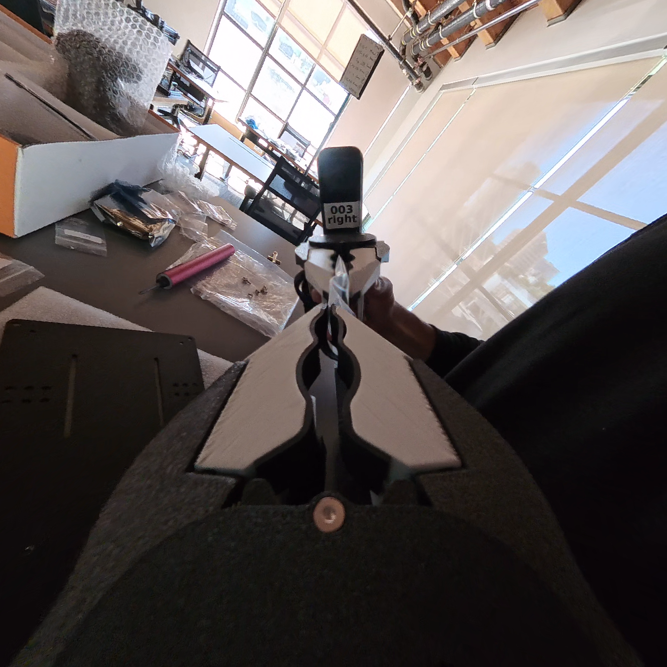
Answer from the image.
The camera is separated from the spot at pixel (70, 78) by 38 centimeters.
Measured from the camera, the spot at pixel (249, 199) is 220 centimeters away.
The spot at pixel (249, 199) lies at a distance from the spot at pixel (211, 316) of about 219 centimeters.
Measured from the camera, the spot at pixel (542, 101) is 238 centimeters away.
